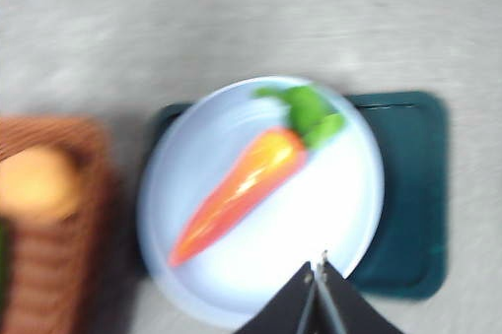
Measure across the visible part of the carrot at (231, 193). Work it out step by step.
True size ≈ 12.2 cm
Opposite edges: (178, 239), (297, 136)
Apparent size = sqrt((297 - 178)^2 + (239 - 136)^2) = 157 px
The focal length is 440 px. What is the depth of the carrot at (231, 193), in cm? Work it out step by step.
Depth = focal length * true size / apparent size = 440 * 12.2 / 157 = 34.2 cm
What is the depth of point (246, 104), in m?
0.366
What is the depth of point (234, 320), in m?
0.322
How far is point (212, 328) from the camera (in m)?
0.358
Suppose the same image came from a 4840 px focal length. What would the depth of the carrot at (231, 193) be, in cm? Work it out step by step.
Depth = focal length * true size / apparent size = 4840 * 12.2 / 157 = 376.1 cm
